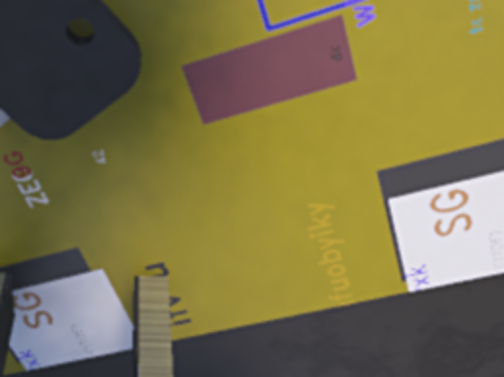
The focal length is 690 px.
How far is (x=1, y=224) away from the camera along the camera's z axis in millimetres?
115

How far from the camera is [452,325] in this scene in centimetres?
15.0

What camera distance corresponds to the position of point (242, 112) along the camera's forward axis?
106mm

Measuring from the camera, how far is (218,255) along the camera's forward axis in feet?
0.40

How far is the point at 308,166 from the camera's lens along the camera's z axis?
112 millimetres

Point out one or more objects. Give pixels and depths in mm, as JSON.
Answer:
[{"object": "key", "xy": [28, 70], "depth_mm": 95}]
